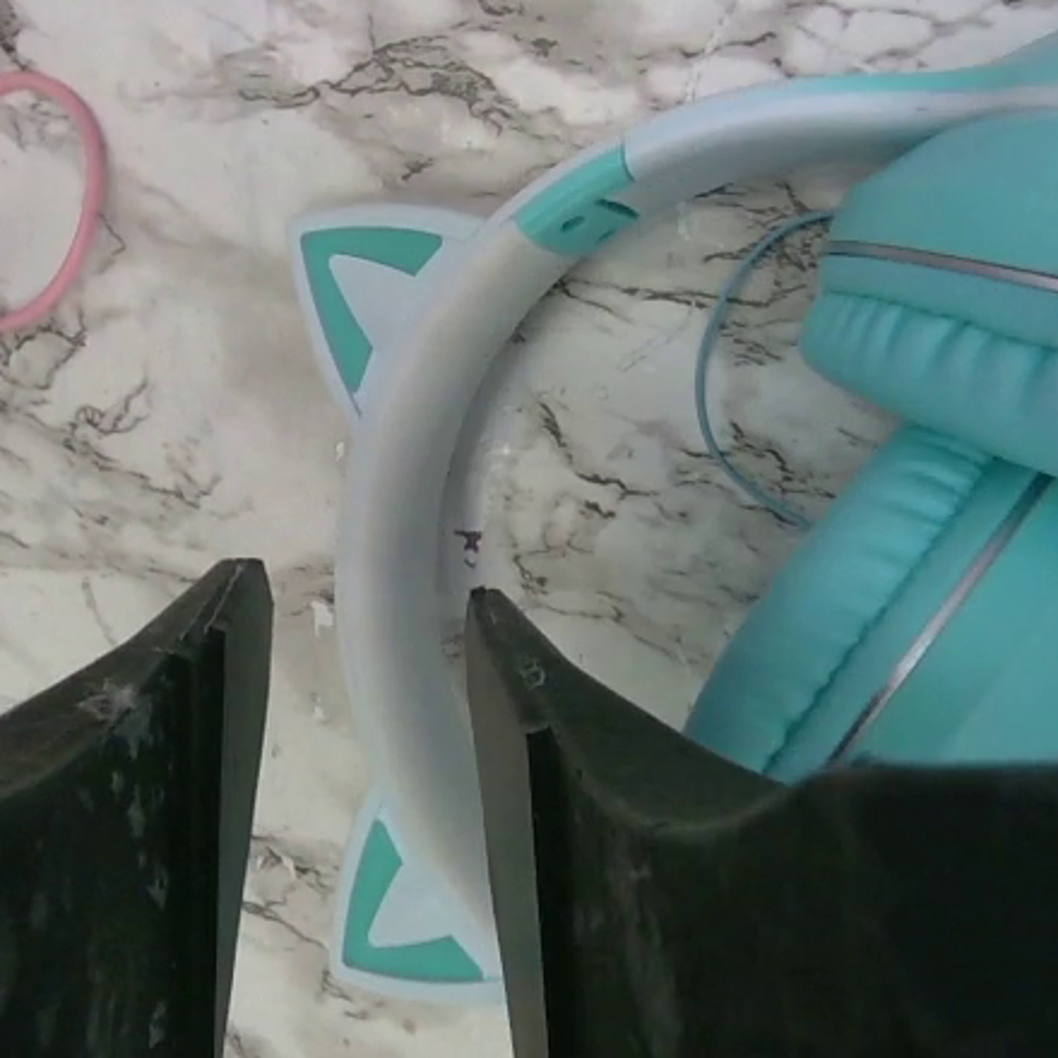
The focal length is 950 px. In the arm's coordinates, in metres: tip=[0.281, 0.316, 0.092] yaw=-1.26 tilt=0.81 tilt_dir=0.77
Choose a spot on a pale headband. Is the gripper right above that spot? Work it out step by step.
Pale headband: pixel (412, 434)
Spot straight below the gripper: (507, 523)
Gap right in the picture: about -0.014 m
Gap up in the picture: about 0.023 m
Picture right, in the arm's axes = (cos(yaw), sin(yaw)) = (cos(-1.26), sin(-1.26)) = (0.306, -0.952)
Picture up, in the arm's axes = (-sin(yaw), cos(yaw)) = (0.952, 0.306)
Move = gap right * picture right + gap up * picture up = -0.014 * (0.306, -0.952) + 0.023 * (0.952, 0.306) = (0.018, 0.020) m
Target = tip + move = (0.281, 0.316) + (0.018, 0.020) = (0.299, 0.336) m
Distance to move = sqrt(0.018^2 + 0.020^2) = 0.027 m
Lined up (within 0.02 m)? 0.027 >= 0.02, so no
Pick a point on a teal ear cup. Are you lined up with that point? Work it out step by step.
Teal ear cup: pixel (989, 385)
Spot straight below the gripper: (507, 523)
Gap right in the picture: about 0.085 m
Gap up in the picture: about 0.036 m
Picture right, in the arm's axes = (cos(yaw), sin(yaw)) = (cos(-1.26), sin(-1.26)) = (0.306, -0.952)
Picture up, in the arm's axes = (-sin(yaw), cos(yaw)) = (0.952, 0.306)
Move = gap right * picture right + gap up * picture up = 0.085 * (0.306, -0.952) + 0.036 * (0.952, 0.306) = (0.060, -0.070) m
Target = tip + move = (0.281, 0.316) + (0.060, -0.070) = (0.341, 0.246) m
Distance to move = sqrt(0.060^2 + (-0.070)^2) = 0.092 m
Lined up (within 0.02 m)? 0.092 >= 0.02, so no
